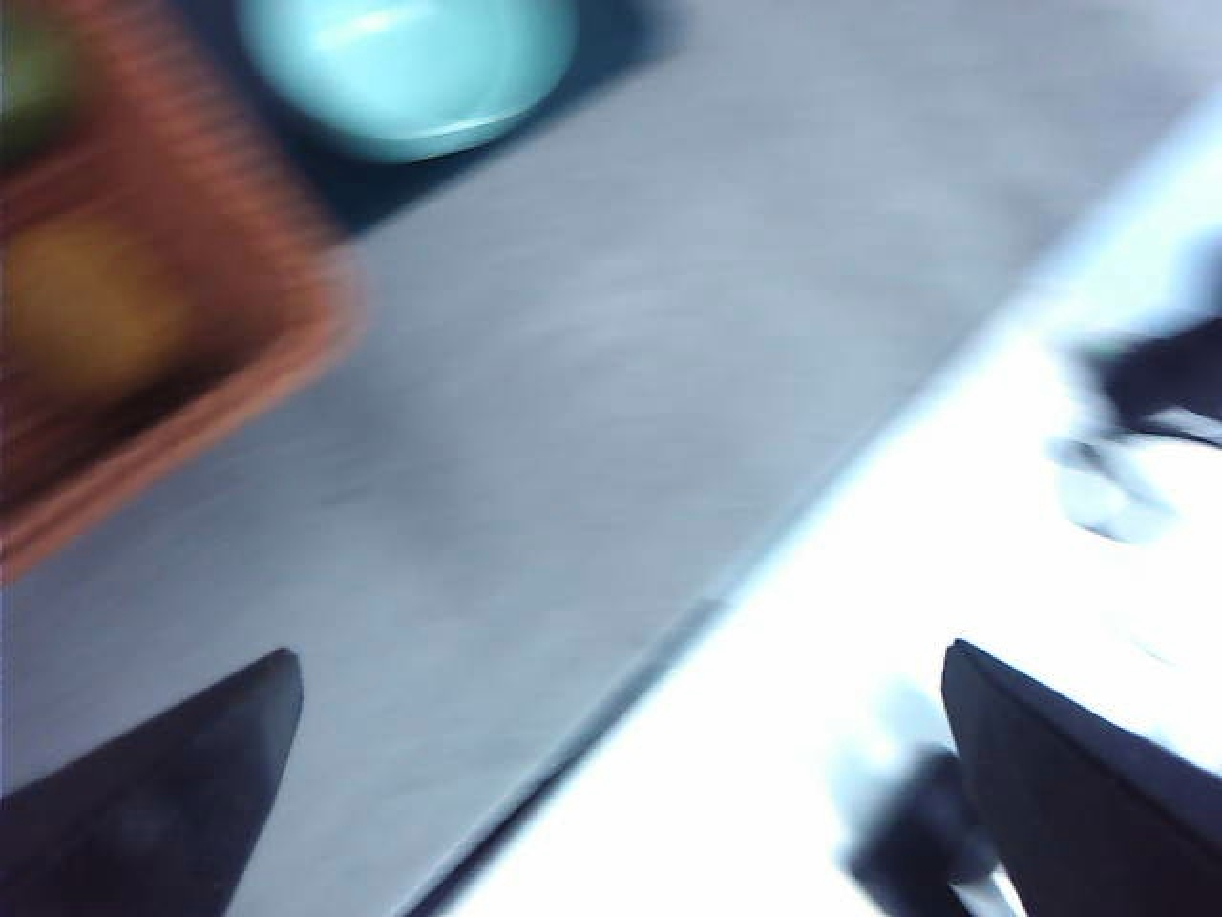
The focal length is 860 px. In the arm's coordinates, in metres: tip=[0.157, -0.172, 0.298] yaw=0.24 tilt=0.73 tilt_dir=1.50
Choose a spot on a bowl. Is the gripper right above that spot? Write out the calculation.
Bowl: pixel (407, 67)
Spot straight below the gripper: (456, 731)
Offset right in the picture: about -0.046 m
Offset up in the picture: about 0.327 m
Picture right, in the arm's axes = (cos(yaw), sin(yaw)) = (cos(0.24), sin(0.24)) = (0.971, 0.238)
Picture up, in the arm's axes = (-sin(yaw), cos(yaw)) = (-0.238, 0.971)
Move = offset right * picture right + offset up * picture up = -0.046 * (0.971, 0.238) + 0.327 * (-0.238, 0.971) = (-0.122, 0.307) m
New position = tip + move = (0.157, -0.172) + (-0.122, 0.307) = (0.035, 0.135) m
Length of the move = sqrt((-0.122)^2 + 0.307^2) = 0.330 m
Lined up (within 0.02 m)? 0.330 >= 0.02, so no
